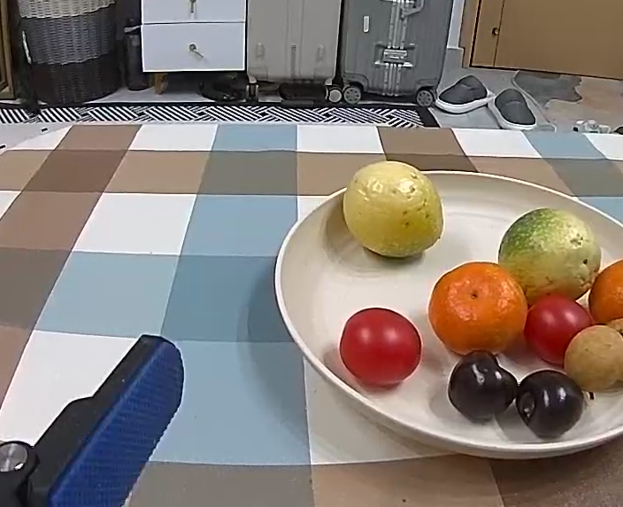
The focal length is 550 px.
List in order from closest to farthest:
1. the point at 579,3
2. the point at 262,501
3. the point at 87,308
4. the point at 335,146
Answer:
1. the point at 262,501
2. the point at 87,308
3. the point at 335,146
4. the point at 579,3

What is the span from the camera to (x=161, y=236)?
309mm

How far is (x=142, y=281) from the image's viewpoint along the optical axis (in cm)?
27.4

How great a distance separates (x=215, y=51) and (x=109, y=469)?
67.07 inches

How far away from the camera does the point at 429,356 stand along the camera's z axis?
0.23 meters

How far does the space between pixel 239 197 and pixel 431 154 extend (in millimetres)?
156

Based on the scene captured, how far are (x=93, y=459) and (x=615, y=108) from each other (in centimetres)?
216.7

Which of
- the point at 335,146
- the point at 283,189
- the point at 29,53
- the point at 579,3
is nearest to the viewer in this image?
the point at 283,189

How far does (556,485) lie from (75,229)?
284mm

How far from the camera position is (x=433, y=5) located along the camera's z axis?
1.52 meters

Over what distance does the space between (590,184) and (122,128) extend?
0.38m

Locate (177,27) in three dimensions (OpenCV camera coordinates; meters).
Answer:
(-0.444, -0.690, 1.576)

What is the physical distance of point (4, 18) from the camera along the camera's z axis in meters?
1.61

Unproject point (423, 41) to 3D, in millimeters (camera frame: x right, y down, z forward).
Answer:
(339, -661, 1583)

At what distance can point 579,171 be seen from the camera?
38.7 centimetres

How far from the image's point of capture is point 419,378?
0.724 feet

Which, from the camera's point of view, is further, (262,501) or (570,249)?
(570,249)

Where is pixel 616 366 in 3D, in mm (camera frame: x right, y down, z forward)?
(115, 47, 184)

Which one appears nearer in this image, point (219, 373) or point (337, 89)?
point (219, 373)

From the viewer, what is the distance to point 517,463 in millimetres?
188

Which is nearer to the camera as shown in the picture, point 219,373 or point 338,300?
point 219,373

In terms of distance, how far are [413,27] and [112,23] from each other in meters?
1.01

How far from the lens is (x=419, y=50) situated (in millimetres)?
1604
